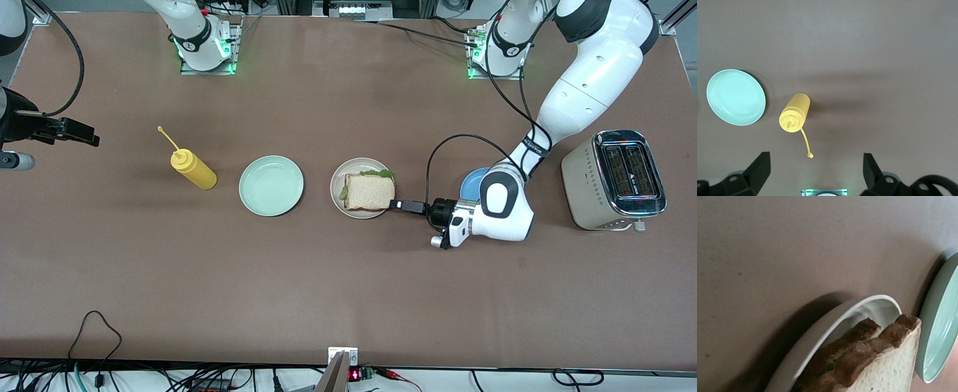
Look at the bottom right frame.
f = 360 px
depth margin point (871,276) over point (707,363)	120 mm
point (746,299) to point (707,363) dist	36 mm
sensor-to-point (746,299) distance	190 mm
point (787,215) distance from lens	197 mm
